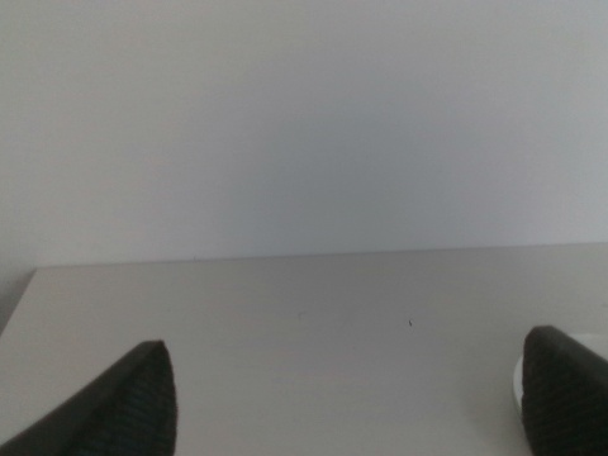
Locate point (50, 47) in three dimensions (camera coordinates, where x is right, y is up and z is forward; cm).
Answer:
(-25.0, 17.8, 58.2)

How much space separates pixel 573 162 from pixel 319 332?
14.50 inches

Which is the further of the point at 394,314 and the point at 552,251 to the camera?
the point at 552,251

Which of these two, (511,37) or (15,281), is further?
(15,281)

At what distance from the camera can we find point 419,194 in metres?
0.680

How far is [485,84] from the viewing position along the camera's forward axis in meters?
0.625

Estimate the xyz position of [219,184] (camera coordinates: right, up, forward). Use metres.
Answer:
(-0.095, 0.050, 0.656)

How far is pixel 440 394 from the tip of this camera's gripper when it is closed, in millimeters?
435

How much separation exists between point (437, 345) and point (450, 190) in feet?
0.643

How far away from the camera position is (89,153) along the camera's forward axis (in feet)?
2.070

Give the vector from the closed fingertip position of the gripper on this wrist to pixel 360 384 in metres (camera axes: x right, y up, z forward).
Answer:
(0.042, -0.114, 0.412)

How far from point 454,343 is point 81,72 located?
1.534 feet

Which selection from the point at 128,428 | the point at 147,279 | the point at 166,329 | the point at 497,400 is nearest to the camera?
the point at 128,428

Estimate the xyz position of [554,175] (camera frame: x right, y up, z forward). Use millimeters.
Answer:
(303, 64, 683)

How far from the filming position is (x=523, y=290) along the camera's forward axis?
2.193ft

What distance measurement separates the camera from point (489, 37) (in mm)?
604

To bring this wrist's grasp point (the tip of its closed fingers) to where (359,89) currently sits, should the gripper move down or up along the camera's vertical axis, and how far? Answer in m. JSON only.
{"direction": "up", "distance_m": 0.181}

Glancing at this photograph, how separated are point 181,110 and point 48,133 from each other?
14.0 centimetres

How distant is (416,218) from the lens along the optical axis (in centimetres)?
69.4

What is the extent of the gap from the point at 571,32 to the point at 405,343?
378 mm

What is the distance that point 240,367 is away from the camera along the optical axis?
0.547 m

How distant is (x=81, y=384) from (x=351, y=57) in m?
0.411

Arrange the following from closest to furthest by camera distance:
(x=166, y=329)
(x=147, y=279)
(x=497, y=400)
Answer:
(x=497, y=400)
(x=166, y=329)
(x=147, y=279)

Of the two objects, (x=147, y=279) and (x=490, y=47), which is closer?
(x=490, y=47)

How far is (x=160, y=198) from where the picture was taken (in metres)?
0.659

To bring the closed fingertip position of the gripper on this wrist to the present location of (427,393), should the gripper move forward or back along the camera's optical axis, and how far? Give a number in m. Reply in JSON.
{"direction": "forward", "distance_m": 0.404}

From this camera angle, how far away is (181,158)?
640 millimetres
